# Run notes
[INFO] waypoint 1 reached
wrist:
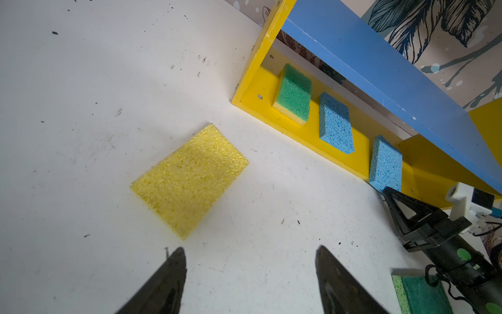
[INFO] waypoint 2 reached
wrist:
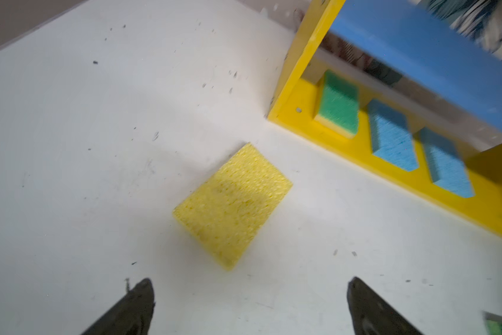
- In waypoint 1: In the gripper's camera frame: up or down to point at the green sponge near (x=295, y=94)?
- up
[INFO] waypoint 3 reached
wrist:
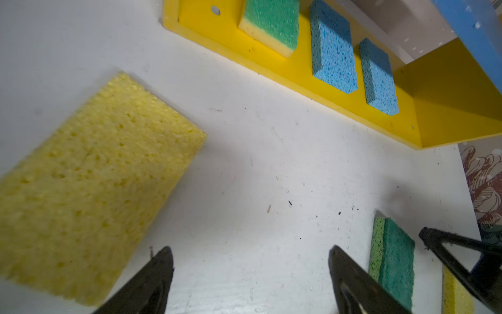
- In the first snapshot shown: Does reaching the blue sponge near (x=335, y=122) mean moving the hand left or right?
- right
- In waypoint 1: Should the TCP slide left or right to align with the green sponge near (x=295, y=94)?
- right
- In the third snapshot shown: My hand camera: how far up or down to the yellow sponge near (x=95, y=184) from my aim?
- 2 cm up
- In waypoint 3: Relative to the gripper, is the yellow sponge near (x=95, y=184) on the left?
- yep
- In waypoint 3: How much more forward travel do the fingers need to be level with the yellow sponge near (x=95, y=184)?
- 3 cm
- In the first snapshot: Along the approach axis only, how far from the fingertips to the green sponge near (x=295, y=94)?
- 29 cm
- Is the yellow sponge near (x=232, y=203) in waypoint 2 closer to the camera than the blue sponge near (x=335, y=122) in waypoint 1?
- yep
